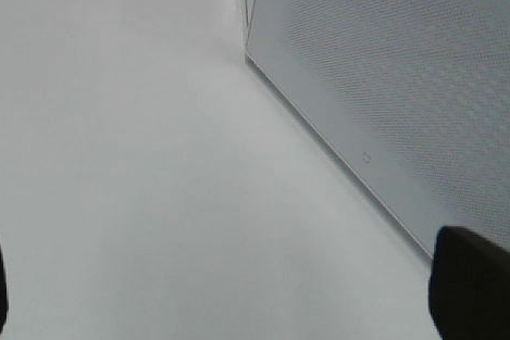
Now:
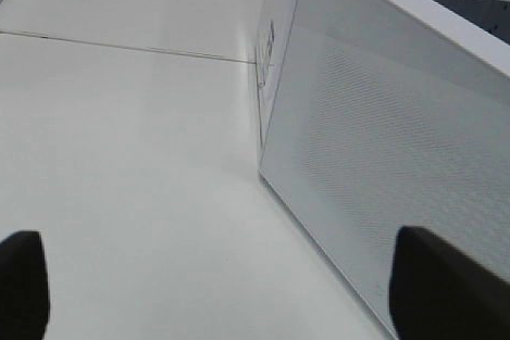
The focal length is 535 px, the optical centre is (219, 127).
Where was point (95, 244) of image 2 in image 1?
[80, 131]
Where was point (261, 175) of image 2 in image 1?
[248, 57]
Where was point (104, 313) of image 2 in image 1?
[94, 195]
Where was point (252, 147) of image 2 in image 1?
[239, 31]
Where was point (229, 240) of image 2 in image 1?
[218, 123]
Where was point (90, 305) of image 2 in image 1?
[80, 188]
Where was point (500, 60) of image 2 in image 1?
out of view
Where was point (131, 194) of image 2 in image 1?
[114, 82]
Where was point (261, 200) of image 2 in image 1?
[249, 83]
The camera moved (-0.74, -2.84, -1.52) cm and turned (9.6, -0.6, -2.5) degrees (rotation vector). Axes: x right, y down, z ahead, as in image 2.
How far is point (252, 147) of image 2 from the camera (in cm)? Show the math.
Same point in image 1: (239, 31)
Lens distortion: small
Corrected for the turn = (239, 31) rotated by (-9.6, 0.6, 2.5) degrees = (246, 123)
Disparity in y = 123 - 147 = -24 px
Pixels from centre = 123 - 127 = -4 px
Depth = (focal length * move down - pixels from centre * move ahead) / disparity = (535 * (-2.84) - (-4) * (-1.52)) / (-24) = (-1519.4 - 6.08) / (-24) = -1525.48 / (-24) = 63.6 cm
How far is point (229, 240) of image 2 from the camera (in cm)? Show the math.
Same point in image 1: (218, 123)
Lens distortion: small
Corrected for the turn = (218, 123) rotated by (-9.6, 0.6, 2.5) degrees = (222, 213)
Disparity in y = 213 - 240 = -27 px
Pixels from centre = 213 - 127 = 86 px
Depth = (focal length * move down - pixels from centre * move ahead) / disparity = (535 * (-2.84) - 86 * (-1.52)) / (-27) = (-1519.4 - (-130.72)) / (-27) = -1388.68 / (-27) = 51.4 cm
